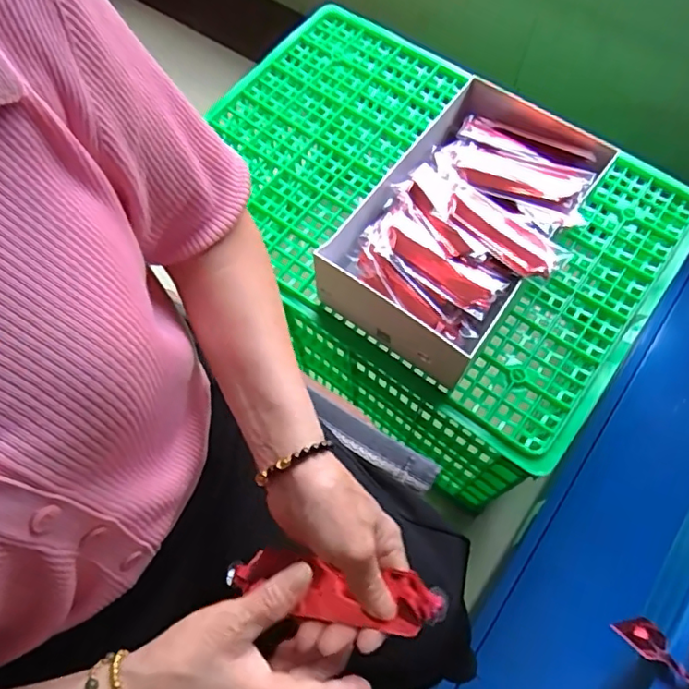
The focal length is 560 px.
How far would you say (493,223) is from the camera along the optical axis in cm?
60.8

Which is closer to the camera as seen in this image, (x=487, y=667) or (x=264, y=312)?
(x=264, y=312)

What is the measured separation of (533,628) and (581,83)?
1029 millimetres

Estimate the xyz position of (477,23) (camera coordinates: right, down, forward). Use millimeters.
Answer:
(281, -681, 1188)

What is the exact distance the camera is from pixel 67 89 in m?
0.22

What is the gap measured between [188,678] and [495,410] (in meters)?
0.45

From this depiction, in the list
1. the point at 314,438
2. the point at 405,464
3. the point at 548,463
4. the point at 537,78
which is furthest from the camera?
the point at 537,78

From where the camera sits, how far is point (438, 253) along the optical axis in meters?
0.62

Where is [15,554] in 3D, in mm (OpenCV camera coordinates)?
(-141, 90, 239)

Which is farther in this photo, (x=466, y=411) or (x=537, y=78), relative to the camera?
(x=537, y=78)

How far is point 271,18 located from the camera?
146.9 centimetres

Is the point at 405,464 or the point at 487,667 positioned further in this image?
the point at 487,667

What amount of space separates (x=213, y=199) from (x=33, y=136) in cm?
15.1

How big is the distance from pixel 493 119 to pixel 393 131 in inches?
6.60

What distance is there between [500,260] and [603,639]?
55.4 centimetres

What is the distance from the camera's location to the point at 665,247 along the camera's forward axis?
709 mm

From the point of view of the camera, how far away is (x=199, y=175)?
34.2cm

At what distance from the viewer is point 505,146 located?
2.178 feet

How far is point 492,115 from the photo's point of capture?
0.69 metres

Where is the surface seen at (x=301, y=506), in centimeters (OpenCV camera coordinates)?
(-2.5, 9.6, 33.2)

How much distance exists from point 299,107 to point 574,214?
0.45 metres

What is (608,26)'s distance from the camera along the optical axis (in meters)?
1.02

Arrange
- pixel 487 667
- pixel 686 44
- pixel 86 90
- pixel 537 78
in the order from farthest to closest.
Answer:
pixel 537 78, pixel 686 44, pixel 487 667, pixel 86 90
